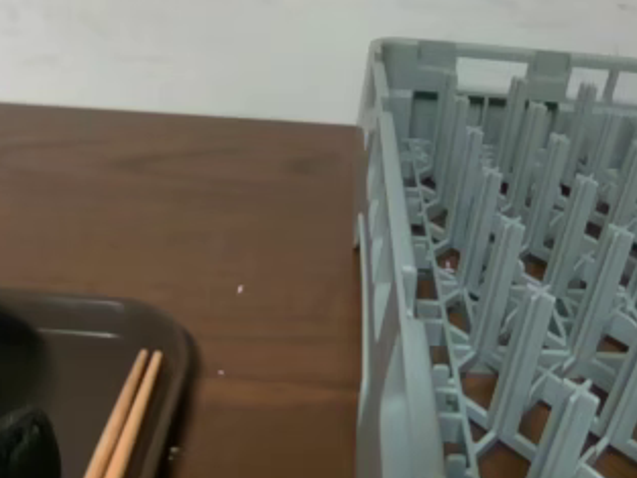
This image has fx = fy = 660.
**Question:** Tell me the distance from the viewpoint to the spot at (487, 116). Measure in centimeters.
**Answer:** That's 52.8cm.

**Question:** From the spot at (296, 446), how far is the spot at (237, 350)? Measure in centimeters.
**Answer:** It's about 7.0cm.

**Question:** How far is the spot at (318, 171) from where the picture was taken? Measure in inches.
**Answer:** 20.9in from the camera.

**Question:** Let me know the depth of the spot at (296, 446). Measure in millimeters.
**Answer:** Estimated at 306mm.

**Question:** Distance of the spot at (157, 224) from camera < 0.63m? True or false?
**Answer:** true

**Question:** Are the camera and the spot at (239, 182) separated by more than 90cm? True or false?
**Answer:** false

